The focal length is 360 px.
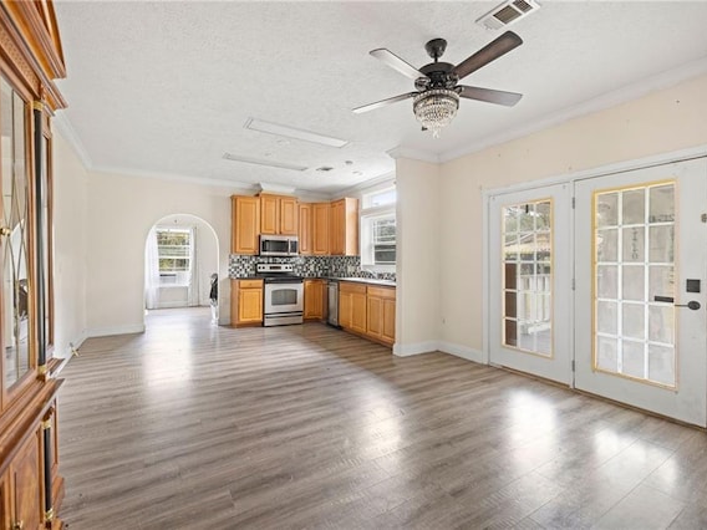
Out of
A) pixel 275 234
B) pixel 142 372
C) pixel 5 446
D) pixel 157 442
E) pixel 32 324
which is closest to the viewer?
pixel 5 446

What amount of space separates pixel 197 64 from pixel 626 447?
413cm

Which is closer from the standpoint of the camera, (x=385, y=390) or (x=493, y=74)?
(x=493, y=74)

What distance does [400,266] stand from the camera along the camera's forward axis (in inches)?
188

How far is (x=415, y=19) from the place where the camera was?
2.19m

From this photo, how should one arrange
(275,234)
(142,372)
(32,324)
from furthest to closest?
1. (275,234)
2. (142,372)
3. (32,324)

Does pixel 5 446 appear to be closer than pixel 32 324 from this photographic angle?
Yes

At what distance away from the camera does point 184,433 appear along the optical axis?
263cm

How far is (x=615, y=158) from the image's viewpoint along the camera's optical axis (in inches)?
123

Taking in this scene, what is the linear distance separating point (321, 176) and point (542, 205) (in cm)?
377

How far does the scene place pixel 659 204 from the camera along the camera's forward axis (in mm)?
2880

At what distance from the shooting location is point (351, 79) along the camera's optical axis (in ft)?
9.63

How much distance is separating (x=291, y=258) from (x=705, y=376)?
6588 millimetres

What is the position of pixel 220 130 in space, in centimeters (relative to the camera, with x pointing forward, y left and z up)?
(415, 152, 155)

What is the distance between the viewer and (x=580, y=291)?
11.2 ft

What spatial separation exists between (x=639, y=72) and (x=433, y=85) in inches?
69.7

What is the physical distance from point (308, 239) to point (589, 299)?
553 centimetres

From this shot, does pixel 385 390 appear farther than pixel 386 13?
Yes

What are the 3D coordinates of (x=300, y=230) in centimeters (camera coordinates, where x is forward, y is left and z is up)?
(763, 112, 73)

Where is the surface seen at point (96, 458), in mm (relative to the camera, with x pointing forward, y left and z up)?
(2297, 1624, -1224)

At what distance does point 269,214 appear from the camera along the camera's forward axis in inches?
283

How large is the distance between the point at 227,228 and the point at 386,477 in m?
5.95

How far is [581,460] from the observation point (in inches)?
87.9
